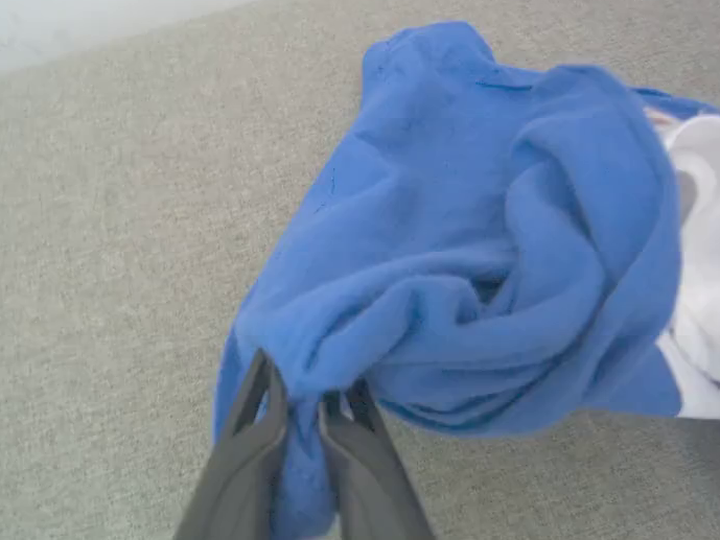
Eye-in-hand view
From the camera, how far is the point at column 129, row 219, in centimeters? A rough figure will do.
23 centimeters
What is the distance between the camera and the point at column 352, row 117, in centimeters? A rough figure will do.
26 centimeters
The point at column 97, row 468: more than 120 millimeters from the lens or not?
yes
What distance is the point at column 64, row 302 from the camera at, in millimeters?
205 millimeters
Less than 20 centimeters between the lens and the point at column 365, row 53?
no
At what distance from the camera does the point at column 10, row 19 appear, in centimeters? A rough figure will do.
39 centimeters
